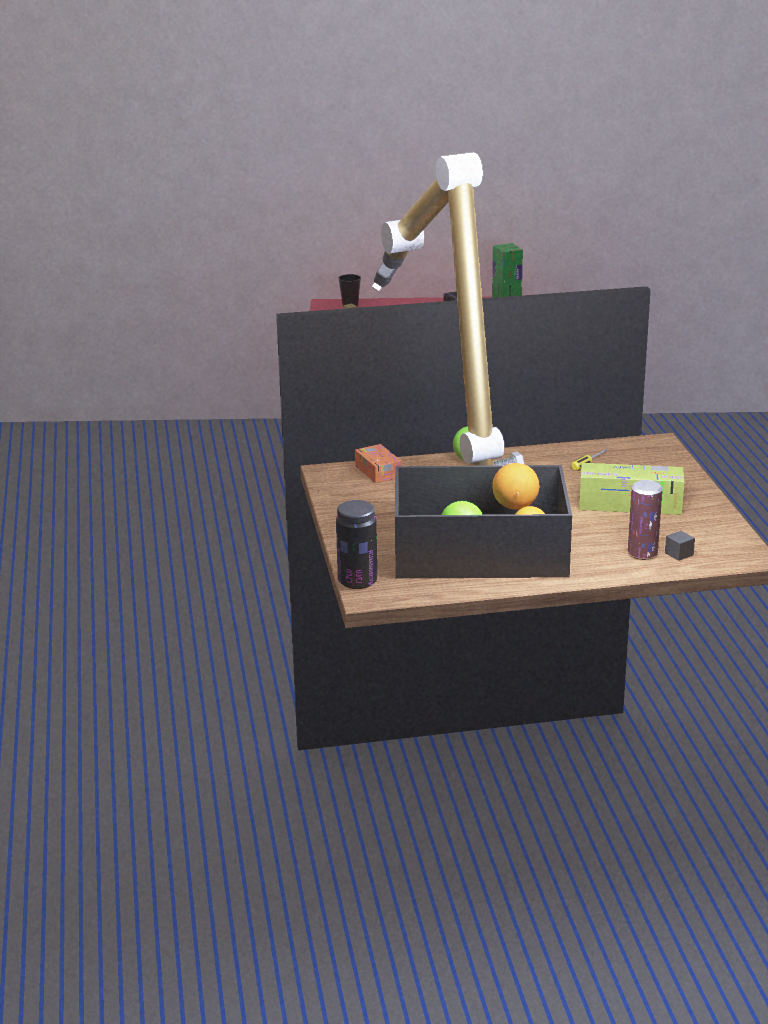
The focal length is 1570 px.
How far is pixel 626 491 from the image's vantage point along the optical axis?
2.910 meters

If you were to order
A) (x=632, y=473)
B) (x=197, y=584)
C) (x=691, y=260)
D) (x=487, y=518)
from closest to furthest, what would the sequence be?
(x=487, y=518), (x=632, y=473), (x=197, y=584), (x=691, y=260)

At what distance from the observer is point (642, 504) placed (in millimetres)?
2714

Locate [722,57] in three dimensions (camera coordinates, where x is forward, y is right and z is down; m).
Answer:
(4.898, 1.053, -1.414)

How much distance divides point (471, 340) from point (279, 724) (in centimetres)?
133.9

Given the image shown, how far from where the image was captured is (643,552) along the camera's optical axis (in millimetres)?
2755

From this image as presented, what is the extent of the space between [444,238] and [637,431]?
186.1cm

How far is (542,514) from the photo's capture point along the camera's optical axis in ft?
8.741

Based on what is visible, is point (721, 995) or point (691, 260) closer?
point (721, 995)

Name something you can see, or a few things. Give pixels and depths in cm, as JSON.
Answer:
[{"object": "box", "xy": [377, 463], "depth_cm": 304.9}, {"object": "can", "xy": [644, 519], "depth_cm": 272.6}]

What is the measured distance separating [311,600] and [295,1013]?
0.939 meters

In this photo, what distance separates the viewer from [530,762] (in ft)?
11.981

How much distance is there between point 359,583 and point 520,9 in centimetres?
276.3

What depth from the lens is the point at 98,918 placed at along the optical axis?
3.200m

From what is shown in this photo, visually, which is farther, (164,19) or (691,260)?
(691,260)

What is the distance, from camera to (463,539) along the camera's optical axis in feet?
8.801

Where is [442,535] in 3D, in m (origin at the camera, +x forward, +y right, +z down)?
(2.680, 0.100, 0.040)

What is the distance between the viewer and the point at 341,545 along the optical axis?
265.6 centimetres
